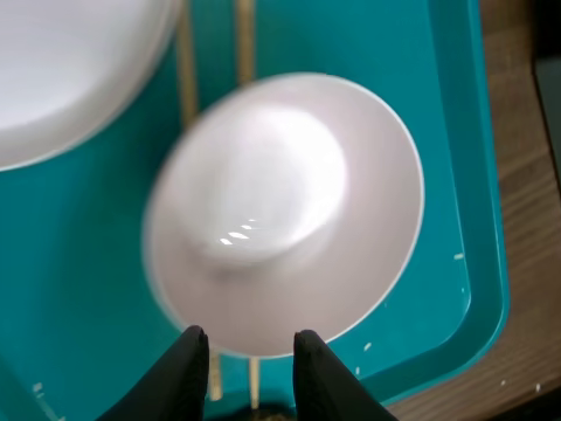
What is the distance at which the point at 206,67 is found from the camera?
0.172 metres

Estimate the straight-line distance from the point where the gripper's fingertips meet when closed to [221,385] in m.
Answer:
0.156

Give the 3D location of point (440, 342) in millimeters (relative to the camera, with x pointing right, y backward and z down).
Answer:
(107, -263, 89)

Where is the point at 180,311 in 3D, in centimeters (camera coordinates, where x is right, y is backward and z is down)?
(-4.5, -16.7, 4.5)

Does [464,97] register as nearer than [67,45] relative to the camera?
No

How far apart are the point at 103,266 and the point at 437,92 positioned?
0.196m

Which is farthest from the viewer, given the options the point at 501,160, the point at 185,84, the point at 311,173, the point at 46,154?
the point at 501,160

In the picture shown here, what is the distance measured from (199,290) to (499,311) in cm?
18.7

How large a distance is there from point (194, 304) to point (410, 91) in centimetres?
15.2

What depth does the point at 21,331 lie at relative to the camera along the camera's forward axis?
194 millimetres

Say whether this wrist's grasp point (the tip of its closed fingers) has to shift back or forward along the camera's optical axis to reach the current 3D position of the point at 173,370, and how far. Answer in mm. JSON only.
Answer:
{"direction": "back", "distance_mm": 27}

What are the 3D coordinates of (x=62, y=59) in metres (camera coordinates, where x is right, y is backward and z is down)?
(-0.093, -0.154, -0.064)

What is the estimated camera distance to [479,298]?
0.822ft

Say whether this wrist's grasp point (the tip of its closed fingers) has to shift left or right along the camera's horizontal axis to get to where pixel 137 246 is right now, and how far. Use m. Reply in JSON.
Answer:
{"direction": "left", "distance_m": 0.067}

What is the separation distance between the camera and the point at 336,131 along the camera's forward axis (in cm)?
18.5

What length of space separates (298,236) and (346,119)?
6.4 centimetres

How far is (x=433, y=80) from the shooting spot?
200 mm

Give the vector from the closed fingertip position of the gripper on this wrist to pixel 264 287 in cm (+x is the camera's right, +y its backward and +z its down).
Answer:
(0.0, -10.3, 0.6)

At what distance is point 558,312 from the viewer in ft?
0.922

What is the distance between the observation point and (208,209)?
0.186m

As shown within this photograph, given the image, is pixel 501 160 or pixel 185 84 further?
pixel 501 160

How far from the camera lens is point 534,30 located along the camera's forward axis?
0.672 feet

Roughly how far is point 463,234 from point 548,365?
0.150m

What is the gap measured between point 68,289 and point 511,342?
0.967ft

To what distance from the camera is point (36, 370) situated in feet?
0.668

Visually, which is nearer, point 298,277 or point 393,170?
point 393,170

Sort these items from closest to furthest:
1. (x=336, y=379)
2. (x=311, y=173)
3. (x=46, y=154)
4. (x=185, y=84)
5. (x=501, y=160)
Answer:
(x=336, y=379) → (x=46, y=154) → (x=185, y=84) → (x=311, y=173) → (x=501, y=160)
